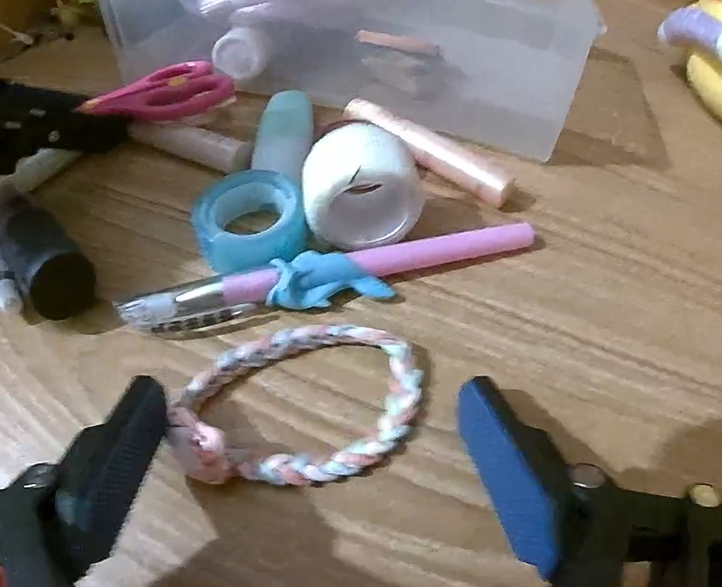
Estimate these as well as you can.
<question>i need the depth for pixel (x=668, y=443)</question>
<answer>Approximately 0.117 m.</answer>
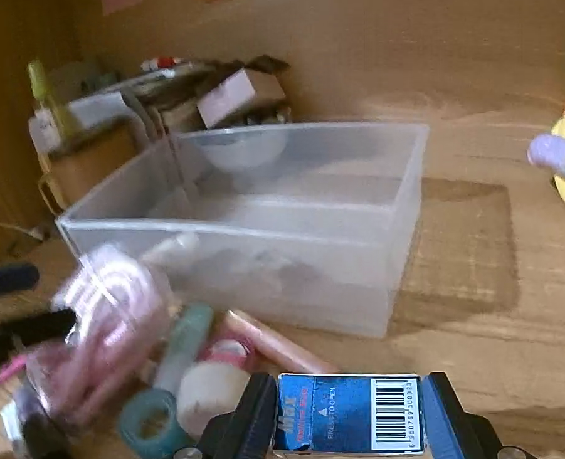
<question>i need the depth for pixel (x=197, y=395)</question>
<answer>Approximately 0.162 m.</answer>
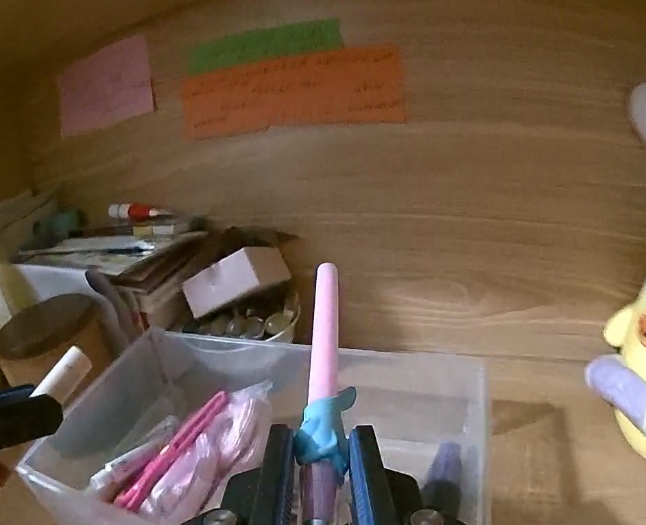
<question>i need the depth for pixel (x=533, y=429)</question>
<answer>Approximately 0.278 m.</answer>
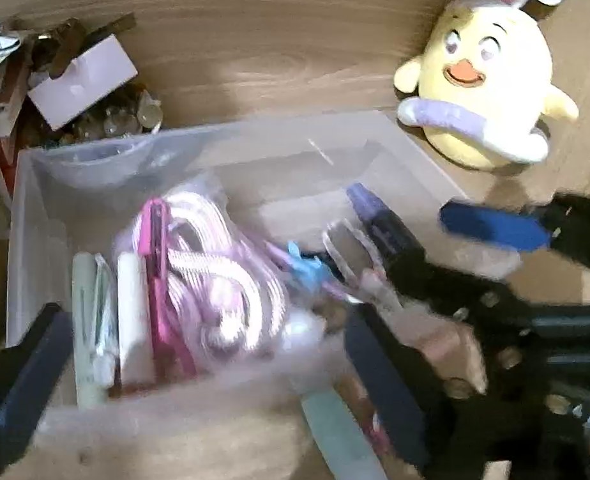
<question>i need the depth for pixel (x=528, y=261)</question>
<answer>Approximately 0.320 m.</answer>
